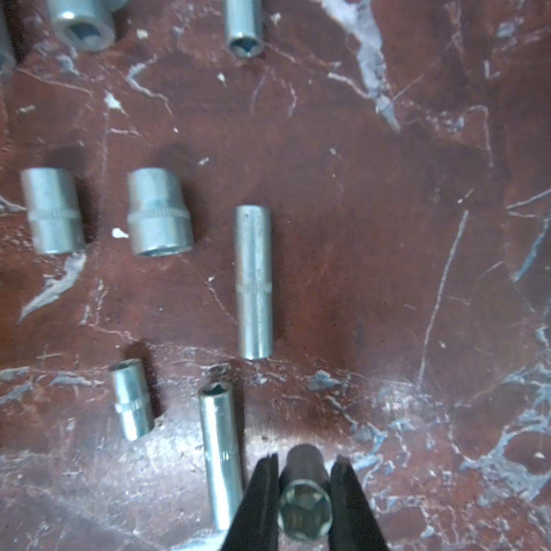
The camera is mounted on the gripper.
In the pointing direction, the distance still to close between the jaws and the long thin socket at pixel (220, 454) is 0.015m.
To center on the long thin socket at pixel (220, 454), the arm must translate left.
